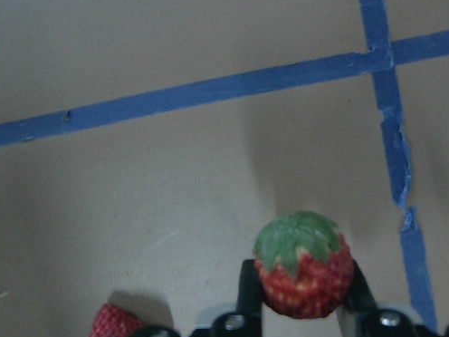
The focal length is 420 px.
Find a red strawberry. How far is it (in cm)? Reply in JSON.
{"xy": [303, 262], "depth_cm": 12.9}
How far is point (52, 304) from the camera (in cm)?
19.5
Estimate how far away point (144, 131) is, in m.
0.184
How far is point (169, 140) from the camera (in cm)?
18.3
